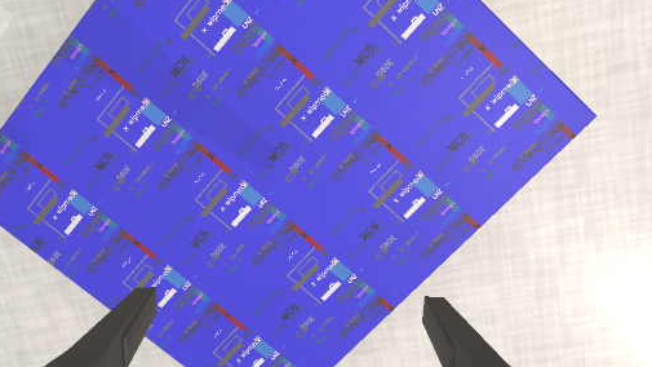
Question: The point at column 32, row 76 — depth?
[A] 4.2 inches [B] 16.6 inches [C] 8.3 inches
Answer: [C] 8.3 inches

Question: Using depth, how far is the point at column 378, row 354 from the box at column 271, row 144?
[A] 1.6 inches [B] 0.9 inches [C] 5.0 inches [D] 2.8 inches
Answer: [C] 5.0 inches

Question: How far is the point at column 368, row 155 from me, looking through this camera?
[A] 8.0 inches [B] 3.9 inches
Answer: [A] 8.0 inches

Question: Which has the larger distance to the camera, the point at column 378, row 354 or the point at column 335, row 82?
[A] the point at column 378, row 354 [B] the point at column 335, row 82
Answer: [A] the point at column 378, row 354

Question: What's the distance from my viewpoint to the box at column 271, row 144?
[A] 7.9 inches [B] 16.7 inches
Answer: [A] 7.9 inches

